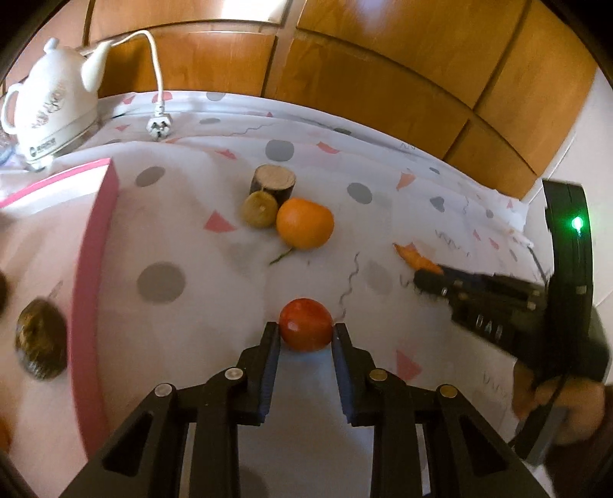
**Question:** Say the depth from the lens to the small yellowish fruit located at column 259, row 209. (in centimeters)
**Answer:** 16.1 cm

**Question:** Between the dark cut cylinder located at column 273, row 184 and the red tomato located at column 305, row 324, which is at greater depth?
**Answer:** the dark cut cylinder

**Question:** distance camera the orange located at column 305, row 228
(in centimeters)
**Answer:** 15.4 cm

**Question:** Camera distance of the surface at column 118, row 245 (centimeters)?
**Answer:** 12.5 cm

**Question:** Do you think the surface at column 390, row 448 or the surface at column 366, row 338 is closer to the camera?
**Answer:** the surface at column 390, row 448

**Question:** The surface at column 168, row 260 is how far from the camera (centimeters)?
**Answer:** 13.3 cm

